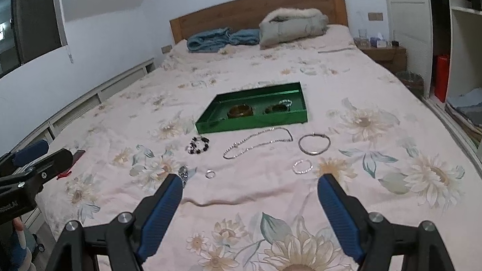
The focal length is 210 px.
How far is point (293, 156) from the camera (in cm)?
39.6
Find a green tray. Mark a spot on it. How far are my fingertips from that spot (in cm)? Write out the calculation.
Where the fingertips would meet: pixel (252, 175), depth ≈ 12.9 cm
Green tray: pixel (293, 91), depth ≈ 67.6 cm
Ahead = object depth − fingertip depth = 67.6 − 12.9 = 54.7 cm
Right of the fingertips ≈ 14.1 cm
Down from the fingertips ≈ -13.1 cm
Total distance = √(ahead² + right² + down²) = √(54.7² + 14.1² + (-13.1)²) = 58.0 cm
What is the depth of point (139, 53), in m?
2.138
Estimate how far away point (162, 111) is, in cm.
78.1
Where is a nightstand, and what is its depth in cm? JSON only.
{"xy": [391, 57], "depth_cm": 136.4}
